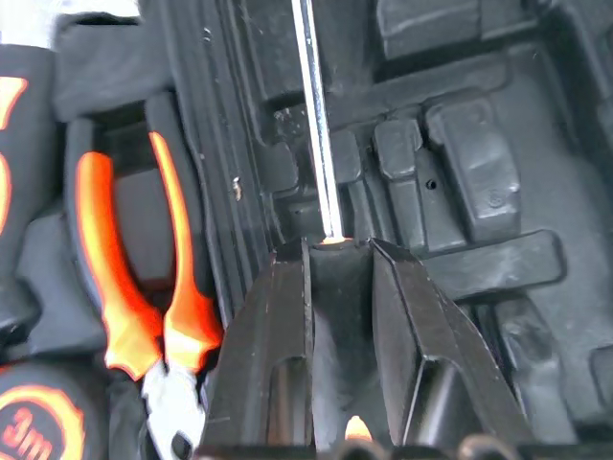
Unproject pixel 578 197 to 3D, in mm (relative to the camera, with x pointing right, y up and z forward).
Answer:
(90, 11, 123)

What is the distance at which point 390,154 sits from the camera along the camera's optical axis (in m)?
0.13

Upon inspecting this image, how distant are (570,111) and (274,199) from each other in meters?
0.10

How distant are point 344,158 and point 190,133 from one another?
5.4 cm

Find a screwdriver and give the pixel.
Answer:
[313,116]

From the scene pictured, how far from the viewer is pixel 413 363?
0.06m

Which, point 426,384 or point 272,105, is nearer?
point 426,384

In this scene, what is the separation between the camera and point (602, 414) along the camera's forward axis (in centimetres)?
11.9

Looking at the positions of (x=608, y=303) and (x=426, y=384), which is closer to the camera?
(x=426, y=384)

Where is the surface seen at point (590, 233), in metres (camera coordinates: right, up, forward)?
(0.094, -0.001, 0.122)

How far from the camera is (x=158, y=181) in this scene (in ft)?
0.46

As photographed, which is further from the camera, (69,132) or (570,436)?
(69,132)

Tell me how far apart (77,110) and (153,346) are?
0.325 feet

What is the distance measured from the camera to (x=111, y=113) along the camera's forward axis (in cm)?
14.9

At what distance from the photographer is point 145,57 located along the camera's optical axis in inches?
5.72

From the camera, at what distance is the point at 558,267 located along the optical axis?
0.12m

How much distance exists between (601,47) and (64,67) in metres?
0.20

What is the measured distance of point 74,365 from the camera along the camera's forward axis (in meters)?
0.14
